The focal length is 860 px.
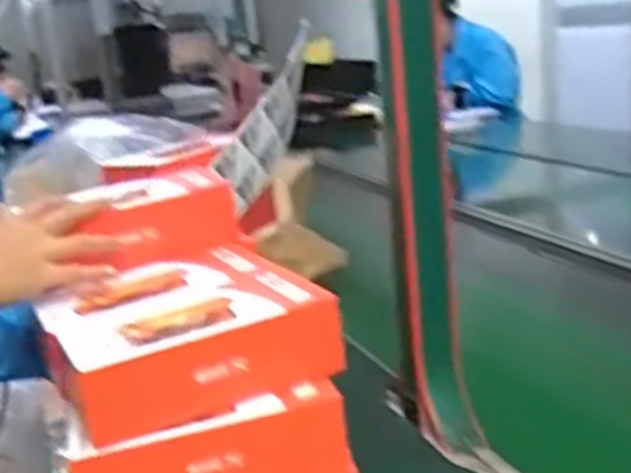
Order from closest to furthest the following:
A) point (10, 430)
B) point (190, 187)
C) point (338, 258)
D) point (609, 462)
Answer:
point (190, 187), point (10, 430), point (338, 258), point (609, 462)

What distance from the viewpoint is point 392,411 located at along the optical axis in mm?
897

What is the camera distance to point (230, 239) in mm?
757

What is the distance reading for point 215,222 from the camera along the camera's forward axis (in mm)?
747

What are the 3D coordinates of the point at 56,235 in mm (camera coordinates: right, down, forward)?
(-206, -1, 675)

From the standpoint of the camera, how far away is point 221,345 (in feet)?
1.84

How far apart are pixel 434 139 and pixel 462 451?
0.29m

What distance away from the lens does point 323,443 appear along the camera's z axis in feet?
1.95

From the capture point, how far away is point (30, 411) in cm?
102.7

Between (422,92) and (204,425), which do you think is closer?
(204,425)

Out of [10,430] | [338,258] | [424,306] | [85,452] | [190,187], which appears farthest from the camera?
[338,258]

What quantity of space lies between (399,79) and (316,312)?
0.899 ft

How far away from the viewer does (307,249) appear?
1315mm

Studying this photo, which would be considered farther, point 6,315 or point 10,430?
point 10,430

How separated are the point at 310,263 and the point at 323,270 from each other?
23mm

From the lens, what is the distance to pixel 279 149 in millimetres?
878

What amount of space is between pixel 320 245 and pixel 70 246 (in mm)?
659

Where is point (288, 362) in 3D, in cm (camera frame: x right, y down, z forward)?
(-1.9, 8.6, 58.6)

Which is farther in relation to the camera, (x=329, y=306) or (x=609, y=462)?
(x=609, y=462)

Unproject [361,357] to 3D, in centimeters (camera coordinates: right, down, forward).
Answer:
(5.5, 14.6, 103.6)

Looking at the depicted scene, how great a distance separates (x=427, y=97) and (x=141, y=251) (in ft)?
0.94

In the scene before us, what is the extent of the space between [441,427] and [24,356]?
0.42m

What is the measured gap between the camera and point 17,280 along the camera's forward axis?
619 mm
